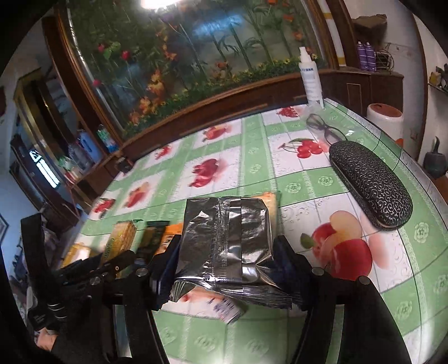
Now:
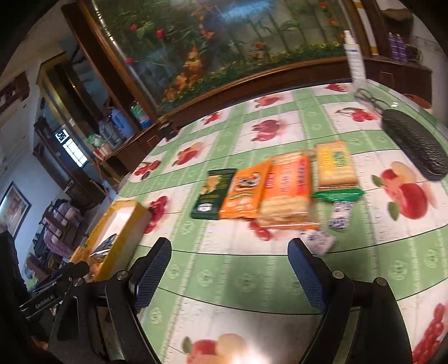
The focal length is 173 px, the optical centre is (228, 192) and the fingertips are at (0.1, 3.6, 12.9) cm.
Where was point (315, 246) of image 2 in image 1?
[220, 316]
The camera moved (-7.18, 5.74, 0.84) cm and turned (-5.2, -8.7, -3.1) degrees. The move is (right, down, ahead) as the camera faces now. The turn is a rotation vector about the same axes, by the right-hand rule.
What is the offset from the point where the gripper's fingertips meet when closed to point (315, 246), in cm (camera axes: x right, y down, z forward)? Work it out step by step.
Match in image 1: (220, 316)
Lens distortion: too large to triangulate
Depth ≈ 13.6 cm
Right of the camera ≈ 7.8 cm
Down from the camera ≈ 4.8 cm
From the fingertips = (right, down, depth) − fingertips = (7.8, 4.8, 13.6) − (0.1, 3.6, 12.9) = (7.7, 1.2, 0.7) cm
Between the fingers? no
